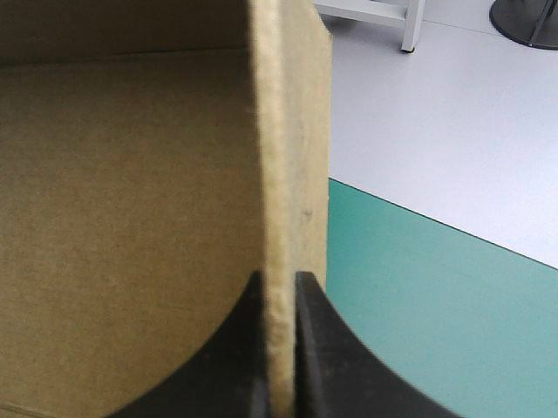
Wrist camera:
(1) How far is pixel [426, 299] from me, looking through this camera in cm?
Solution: 46.7
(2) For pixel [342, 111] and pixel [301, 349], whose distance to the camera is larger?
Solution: pixel [342, 111]
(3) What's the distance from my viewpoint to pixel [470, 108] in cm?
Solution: 187.9
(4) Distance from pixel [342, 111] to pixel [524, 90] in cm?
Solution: 80.0
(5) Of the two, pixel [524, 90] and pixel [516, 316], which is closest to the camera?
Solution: pixel [516, 316]
